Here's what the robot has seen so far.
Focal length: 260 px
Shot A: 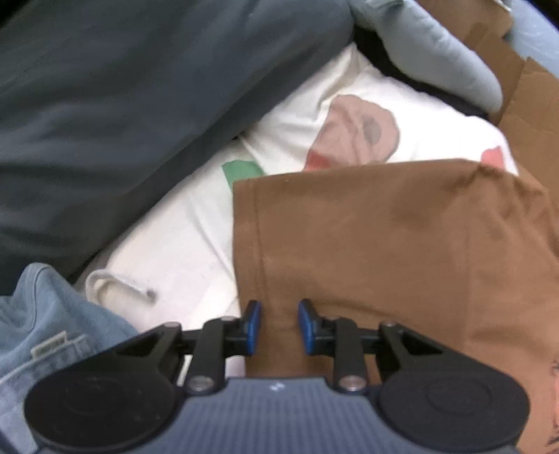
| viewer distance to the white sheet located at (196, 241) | 18.5 cm |
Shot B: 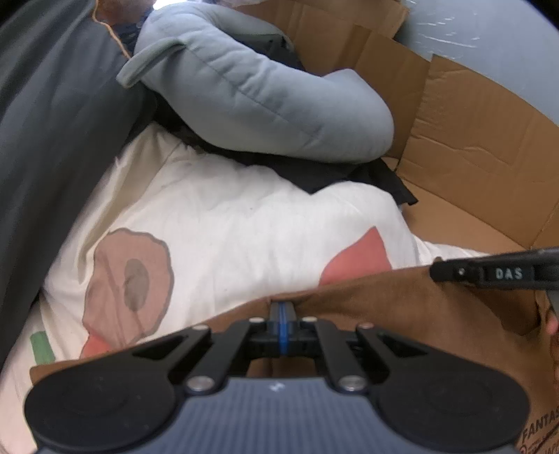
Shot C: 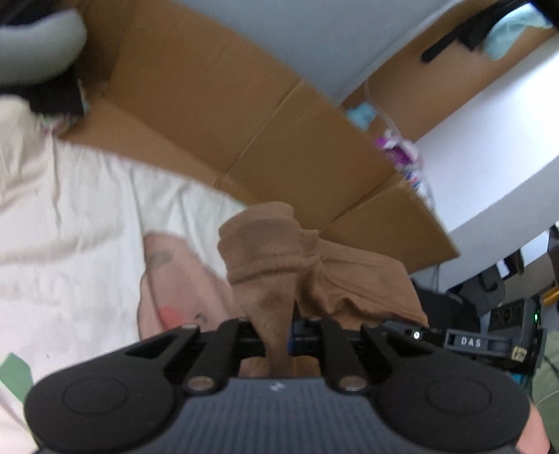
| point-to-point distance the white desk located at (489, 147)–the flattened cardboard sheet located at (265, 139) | 48.6 cm |
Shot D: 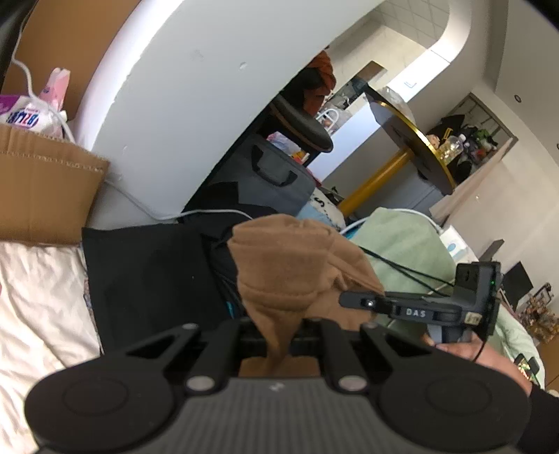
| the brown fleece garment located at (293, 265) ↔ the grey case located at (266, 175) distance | 65.4 cm |
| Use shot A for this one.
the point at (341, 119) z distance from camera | 21.0 cm |
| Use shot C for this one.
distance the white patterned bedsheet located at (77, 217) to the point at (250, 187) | 26.0 cm |
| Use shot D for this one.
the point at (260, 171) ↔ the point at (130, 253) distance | 45.2 cm |
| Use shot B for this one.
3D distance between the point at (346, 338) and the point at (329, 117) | 16.2 cm |
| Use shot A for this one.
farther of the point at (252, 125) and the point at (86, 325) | The point at (252, 125) |
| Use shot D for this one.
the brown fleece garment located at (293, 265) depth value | 10.2 cm |
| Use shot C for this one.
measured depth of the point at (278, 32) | 23.3 cm |
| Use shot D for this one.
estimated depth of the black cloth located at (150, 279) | 35.3 cm |
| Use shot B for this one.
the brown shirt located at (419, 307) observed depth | 15.1 cm |
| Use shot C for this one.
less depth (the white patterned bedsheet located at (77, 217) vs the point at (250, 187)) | The white patterned bedsheet located at (77, 217) |
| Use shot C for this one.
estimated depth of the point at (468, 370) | 5.8 cm |
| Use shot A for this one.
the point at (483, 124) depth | 20.1 cm |
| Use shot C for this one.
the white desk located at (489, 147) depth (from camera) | 38.9 cm |
